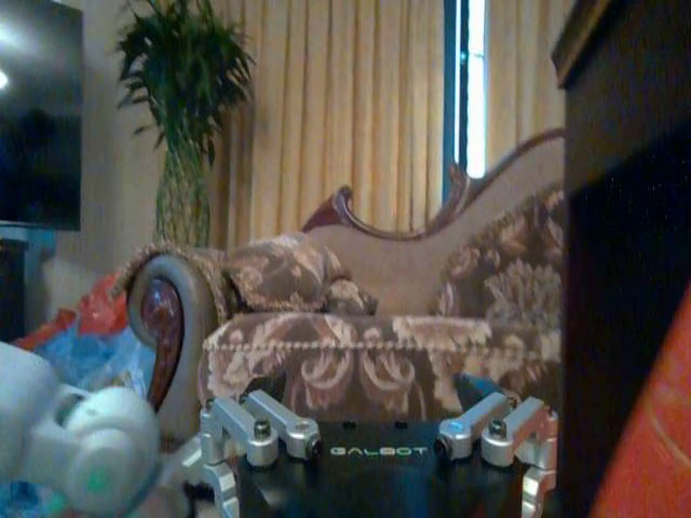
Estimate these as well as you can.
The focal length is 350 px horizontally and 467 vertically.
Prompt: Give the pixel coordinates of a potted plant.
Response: (184, 97)

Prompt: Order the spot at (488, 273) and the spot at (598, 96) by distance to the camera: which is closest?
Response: The spot at (598, 96).

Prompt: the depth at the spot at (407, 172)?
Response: 2.37 meters.

